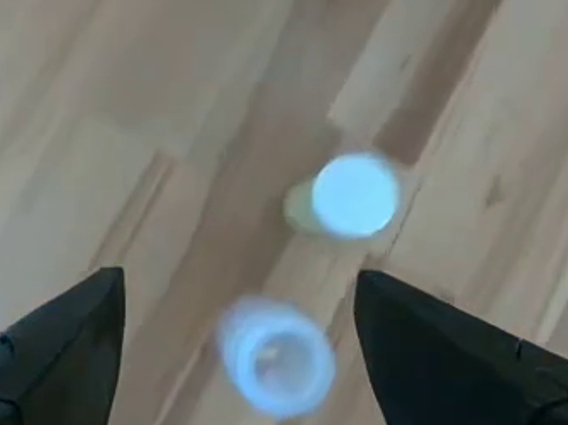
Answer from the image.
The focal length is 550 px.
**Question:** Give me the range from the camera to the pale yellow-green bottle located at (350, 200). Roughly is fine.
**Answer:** 19 cm.

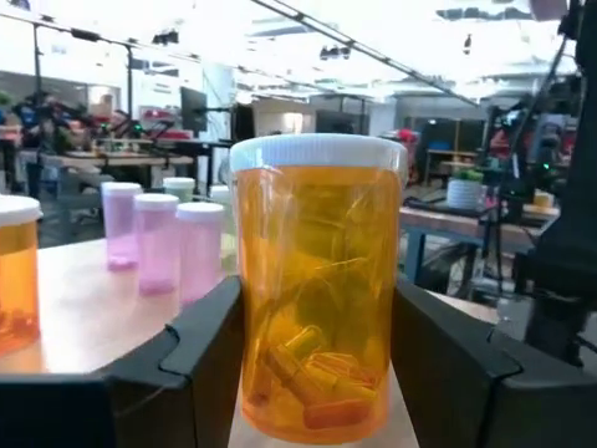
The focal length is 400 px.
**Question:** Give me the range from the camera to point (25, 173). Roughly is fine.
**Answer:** 337 cm.

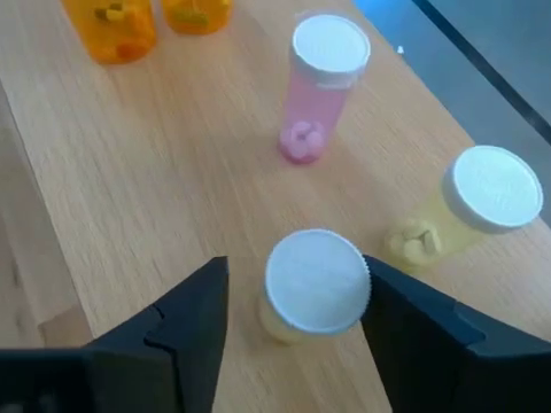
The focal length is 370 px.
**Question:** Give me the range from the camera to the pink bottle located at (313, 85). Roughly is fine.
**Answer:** 12 cm.

